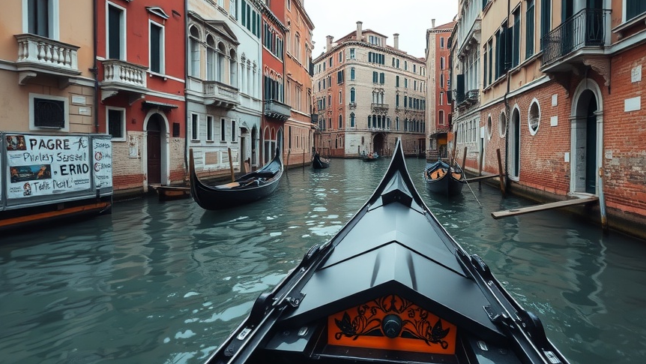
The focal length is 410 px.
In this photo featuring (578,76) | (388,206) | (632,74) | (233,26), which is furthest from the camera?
(233,26)

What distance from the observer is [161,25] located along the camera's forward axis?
986cm

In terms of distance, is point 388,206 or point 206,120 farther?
point 206,120

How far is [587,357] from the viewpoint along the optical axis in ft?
7.85

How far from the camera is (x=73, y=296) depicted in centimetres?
341

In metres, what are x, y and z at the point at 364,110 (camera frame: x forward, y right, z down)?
(35.83, 3.65, -6.23)

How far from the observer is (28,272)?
4026 mm

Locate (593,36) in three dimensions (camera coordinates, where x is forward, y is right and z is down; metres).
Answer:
(5.37, 3.61, -1.94)

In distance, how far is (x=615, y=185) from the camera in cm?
518

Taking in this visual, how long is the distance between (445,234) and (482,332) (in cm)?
192

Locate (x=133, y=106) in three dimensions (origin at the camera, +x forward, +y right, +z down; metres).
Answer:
(9.00, -4.12, -1.63)

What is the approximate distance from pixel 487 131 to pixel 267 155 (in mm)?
9289

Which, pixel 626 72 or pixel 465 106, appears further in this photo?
pixel 465 106

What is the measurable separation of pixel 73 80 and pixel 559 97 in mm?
8531

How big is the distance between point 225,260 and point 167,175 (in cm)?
644

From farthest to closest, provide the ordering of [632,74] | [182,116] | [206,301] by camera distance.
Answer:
[182,116], [632,74], [206,301]

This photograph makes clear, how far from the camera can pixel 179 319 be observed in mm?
2982

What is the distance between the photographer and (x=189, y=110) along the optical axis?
436 inches

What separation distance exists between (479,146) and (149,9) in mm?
10411

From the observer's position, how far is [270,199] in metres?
9.56

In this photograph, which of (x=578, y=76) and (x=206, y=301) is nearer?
(x=206, y=301)

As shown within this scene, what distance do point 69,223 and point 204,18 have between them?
7.66m

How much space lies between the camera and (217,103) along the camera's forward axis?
39.4 feet
